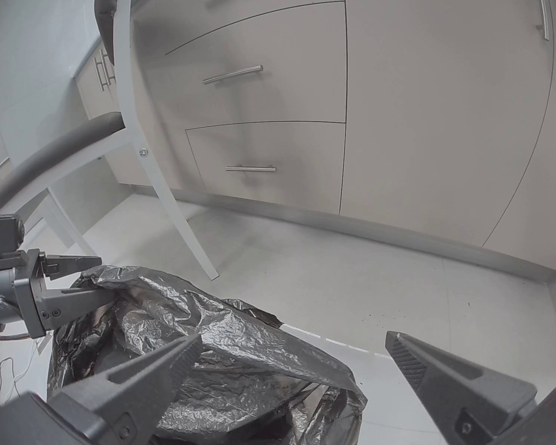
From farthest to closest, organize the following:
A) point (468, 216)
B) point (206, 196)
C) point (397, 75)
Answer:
point (206, 196), point (468, 216), point (397, 75)

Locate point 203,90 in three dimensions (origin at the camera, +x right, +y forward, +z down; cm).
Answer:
(-18.6, 41.8, -32.6)

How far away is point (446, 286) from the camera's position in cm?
37.9

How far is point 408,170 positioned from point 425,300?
12.08 inches

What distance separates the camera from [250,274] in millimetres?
506

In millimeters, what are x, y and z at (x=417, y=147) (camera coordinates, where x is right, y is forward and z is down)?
(256, 298, -144)

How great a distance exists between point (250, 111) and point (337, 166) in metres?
0.231

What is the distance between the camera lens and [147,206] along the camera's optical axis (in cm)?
91.3

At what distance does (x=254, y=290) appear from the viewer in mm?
466

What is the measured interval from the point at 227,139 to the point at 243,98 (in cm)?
12.2

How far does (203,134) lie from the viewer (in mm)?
506

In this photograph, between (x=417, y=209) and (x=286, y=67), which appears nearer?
(x=286, y=67)

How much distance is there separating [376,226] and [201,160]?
1.830ft

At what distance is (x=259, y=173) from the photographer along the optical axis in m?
0.507

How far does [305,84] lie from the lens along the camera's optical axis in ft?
1.065

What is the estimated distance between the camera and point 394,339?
0.247 feet

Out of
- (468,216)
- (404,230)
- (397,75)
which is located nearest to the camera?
(397,75)

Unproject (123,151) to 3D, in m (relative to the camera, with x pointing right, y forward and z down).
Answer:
(-0.712, 0.738, -0.335)

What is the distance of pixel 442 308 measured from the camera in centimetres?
34.0

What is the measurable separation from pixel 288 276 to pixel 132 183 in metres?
0.961

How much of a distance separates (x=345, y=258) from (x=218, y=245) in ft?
1.289

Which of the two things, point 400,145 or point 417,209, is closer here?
point 400,145
